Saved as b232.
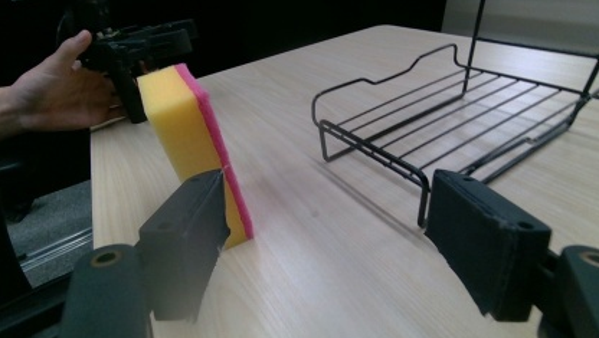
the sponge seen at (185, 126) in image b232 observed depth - 15.8 centimeters
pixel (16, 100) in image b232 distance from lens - 34.1 centimeters
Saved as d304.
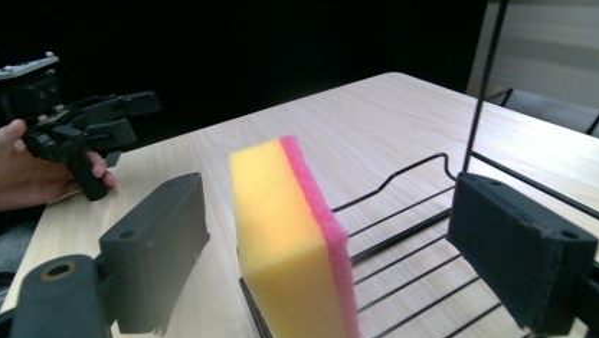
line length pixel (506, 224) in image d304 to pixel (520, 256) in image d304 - 0.8 centimeters
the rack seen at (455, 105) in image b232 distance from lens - 34.0 centimeters
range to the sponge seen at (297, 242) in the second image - 8.9 centimeters
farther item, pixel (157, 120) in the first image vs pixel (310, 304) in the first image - Pixel (310, 304) in the first image
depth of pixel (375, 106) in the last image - 48.1 centimeters
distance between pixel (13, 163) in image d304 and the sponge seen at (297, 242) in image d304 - 38.8 centimeters
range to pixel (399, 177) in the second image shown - 33.1 centimeters
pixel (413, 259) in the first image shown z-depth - 19.1 centimeters
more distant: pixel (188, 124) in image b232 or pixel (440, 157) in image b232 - Pixel (440, 157) in image b232
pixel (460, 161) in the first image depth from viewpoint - 26.1 centimeters
